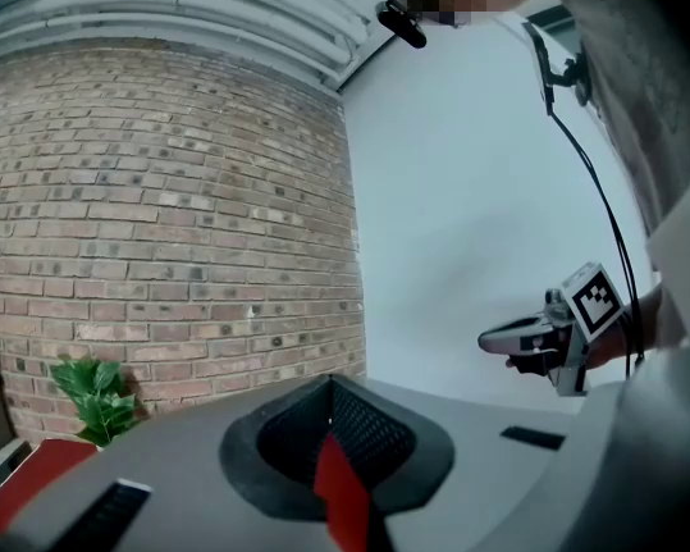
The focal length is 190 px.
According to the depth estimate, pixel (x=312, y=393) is 8.5 cm from the camera.
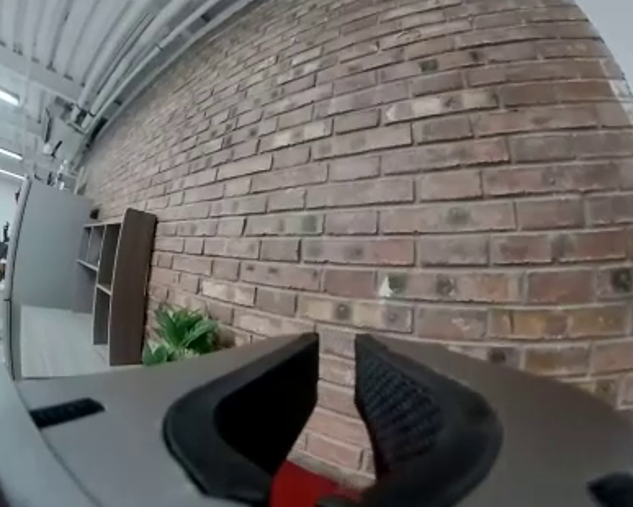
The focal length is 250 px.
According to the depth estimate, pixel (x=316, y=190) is 54.0 cm from the camera.
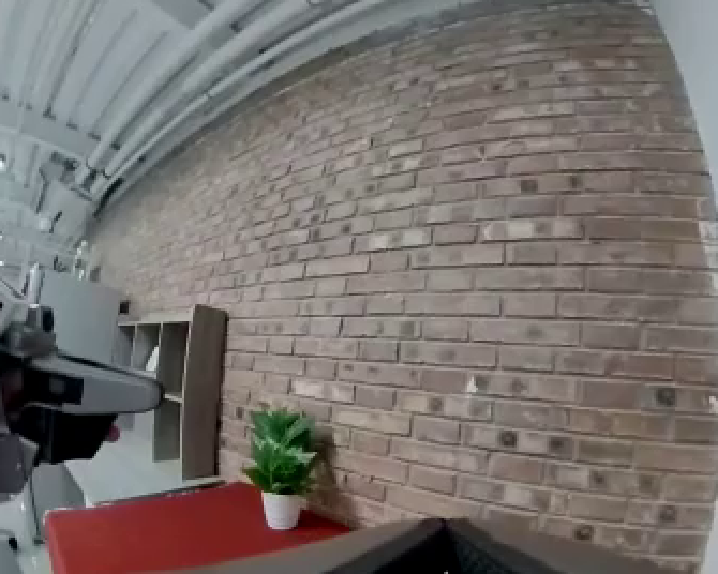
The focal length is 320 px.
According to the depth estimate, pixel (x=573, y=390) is 51.5 cm from the camera.
